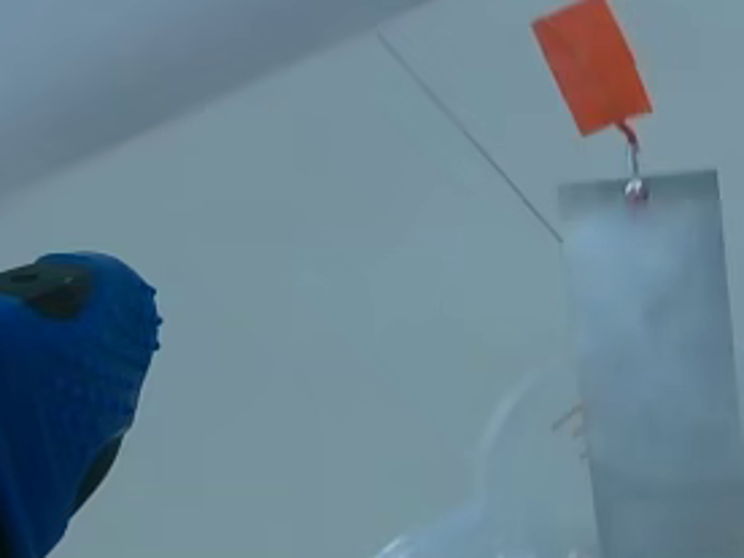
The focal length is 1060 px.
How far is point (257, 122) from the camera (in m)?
0.574
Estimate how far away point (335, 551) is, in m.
0.374
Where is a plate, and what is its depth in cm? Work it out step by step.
Location: (653, 381)
Edge pixels: (581, 404), (736, 389)
Size in the image = √((736 − 581)² + (404 − 389)²) = 156 px
True size ≈ 4.3 cm
Depth = focal length × true size ÷ size in the image = 1060 × 4.3 ÷ 156 = 29.2 cm
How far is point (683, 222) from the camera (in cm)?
28.7
